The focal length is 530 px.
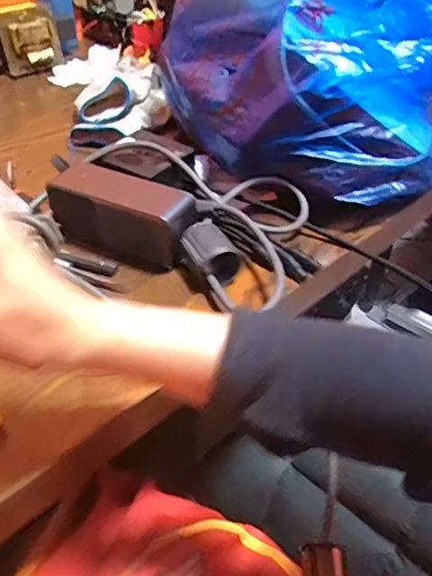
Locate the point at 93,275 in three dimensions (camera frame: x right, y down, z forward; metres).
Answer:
(-0.103, -0.010, 0.438)

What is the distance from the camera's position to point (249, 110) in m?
0.481

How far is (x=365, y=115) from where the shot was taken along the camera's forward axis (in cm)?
46.9

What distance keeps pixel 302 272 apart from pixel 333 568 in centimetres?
22.6

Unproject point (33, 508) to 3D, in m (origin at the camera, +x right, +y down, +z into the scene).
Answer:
(-0.141, 0.170, 0.392)

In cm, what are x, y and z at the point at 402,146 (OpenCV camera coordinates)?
(16.7, -12.7, 48.3)

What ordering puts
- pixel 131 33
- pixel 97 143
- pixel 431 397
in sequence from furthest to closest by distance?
pixel 131 33, pixel 97 143, pixel 431 397

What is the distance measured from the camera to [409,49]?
1.544 ft

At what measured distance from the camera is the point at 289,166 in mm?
482

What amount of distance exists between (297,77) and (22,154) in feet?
1.051

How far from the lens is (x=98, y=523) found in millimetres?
422

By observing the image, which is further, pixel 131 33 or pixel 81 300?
pixel 131 33

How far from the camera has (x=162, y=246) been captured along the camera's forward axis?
442mm

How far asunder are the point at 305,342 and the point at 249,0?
36.3 cm

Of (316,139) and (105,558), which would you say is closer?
(105,558)

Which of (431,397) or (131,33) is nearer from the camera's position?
(431,397)

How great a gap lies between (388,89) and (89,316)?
1.140 ft

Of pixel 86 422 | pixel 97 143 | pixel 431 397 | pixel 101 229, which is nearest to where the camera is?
pixel 431 397

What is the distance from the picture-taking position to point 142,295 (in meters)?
0.429

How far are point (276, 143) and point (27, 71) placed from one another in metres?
0.490

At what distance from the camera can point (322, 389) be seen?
26.0cm

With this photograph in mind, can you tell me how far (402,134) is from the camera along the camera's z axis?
48.3 centimetres

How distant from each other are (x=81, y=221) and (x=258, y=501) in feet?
1.101
